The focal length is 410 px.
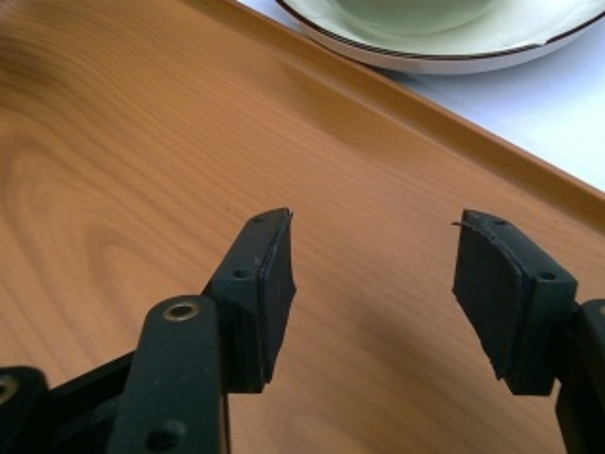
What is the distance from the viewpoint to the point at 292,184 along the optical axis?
16.9 centimetres

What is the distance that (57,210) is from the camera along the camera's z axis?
0.181m

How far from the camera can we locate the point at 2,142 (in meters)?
0.202

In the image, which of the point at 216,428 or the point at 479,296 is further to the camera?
the point at 479,296

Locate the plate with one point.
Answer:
[469, 52]

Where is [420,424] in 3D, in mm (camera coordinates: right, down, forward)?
(37, 62, 126)

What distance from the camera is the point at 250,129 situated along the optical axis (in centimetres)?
18.4

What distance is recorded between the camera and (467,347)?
13.2cm

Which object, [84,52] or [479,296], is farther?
[84,52]

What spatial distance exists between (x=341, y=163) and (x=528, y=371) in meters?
0.112

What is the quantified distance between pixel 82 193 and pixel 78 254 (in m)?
0.028

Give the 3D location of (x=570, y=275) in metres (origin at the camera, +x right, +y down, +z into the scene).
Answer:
(0.047, 0.009, 0.069)

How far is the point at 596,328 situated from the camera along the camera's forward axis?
6.0 cm

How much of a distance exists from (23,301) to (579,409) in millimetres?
183

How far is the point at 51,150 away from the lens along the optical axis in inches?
7.71

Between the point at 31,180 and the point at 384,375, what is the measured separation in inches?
6.73

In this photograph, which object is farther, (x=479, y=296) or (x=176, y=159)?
(x=176, y=159)

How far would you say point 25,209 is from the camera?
18.5cm
